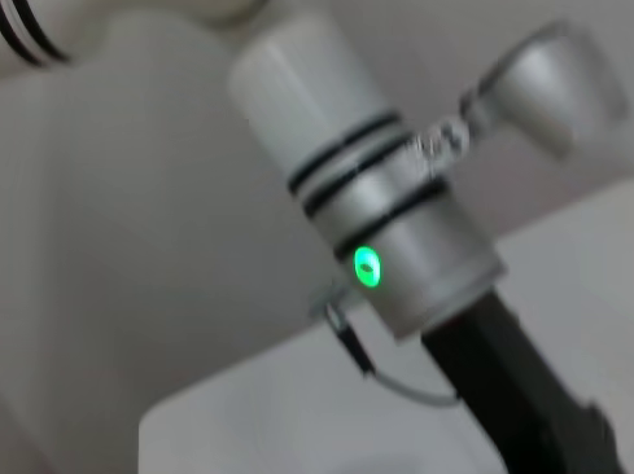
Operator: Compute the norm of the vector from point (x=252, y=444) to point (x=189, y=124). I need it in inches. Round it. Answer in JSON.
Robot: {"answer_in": 30}
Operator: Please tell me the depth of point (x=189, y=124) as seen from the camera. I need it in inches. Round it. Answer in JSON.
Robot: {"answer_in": 53}
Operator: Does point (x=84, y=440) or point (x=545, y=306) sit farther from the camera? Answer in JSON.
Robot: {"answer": "point (x=84, y=440)"}
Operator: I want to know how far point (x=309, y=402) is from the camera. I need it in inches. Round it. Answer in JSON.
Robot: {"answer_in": 29}
